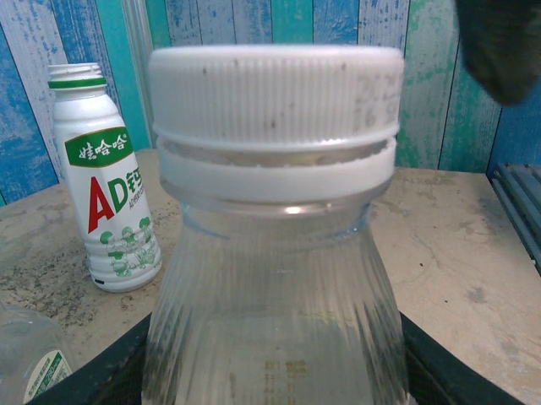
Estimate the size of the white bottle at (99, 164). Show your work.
Real size ≈ 19.7 cm
Edges: (72, 64), (133, 290)
Apparent size = sqrt((133 - 72)^2 + (290 - 64)^2) = 234 px
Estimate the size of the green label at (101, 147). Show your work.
Real size ≈ 4.8 cm
Edges: (68, 156), (130, 141)
Apparent size = sqrt((130 - 68)^2 + (156 - 141)^2) = 64 px
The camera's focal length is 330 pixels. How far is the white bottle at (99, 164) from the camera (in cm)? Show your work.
Depth = focal length * real size / apparent size = 330 * 19.7 / 234 = 27.8 cm
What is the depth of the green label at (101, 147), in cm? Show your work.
Depth = focal length * real size / apparent size = 330 * 4.8 / 64 = 24.8 cm
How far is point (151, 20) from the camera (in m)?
0.718
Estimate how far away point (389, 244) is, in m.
0.365
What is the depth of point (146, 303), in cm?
29.7
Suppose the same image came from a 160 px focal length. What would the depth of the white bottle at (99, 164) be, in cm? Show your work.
Depth = focal length * real size / apparent size = 160 * 19.7 / 234 = 13.5 cm
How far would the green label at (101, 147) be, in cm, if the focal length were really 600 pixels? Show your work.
Depth = focal length * real size / apparent size = 600 * 4.8 / 64 = 45.0 cm
